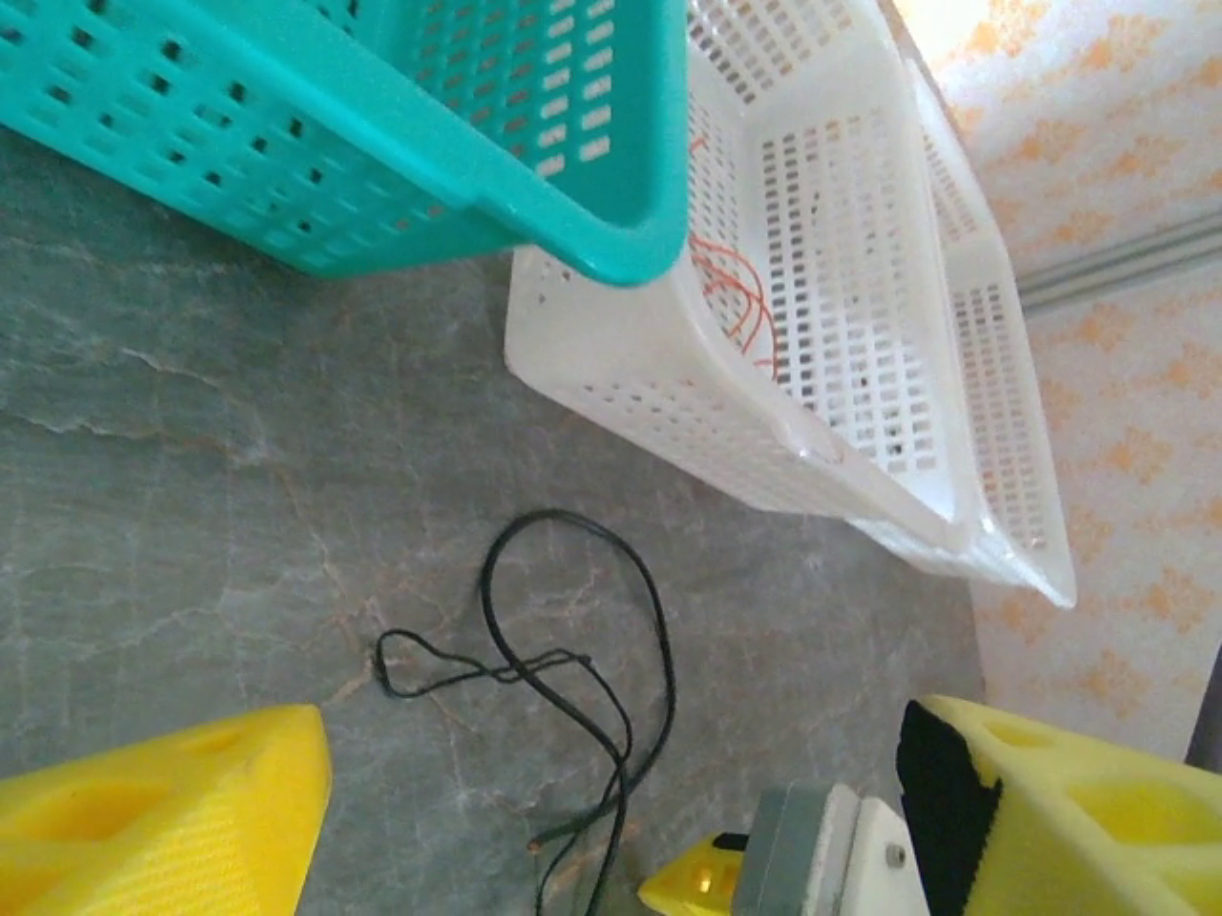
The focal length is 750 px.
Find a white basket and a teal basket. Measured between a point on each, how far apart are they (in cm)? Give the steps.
White basket: pixel (821, 147), depth ~ 47.6 cm
Teal basket: pixel (524, 123), depth ~ 21.1 cm
Difference across the image ~ 19.2 cm
Depth difference = 47.6 - 21.1 = 26.5 cm
Distance = sqrt(difference across the image**2 + depth difference**2) = sqrt(19.2**2 + 26.5**2) = 32.7 cm
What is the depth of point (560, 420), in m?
0.30
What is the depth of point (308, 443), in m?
0.22
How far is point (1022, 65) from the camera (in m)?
0.57
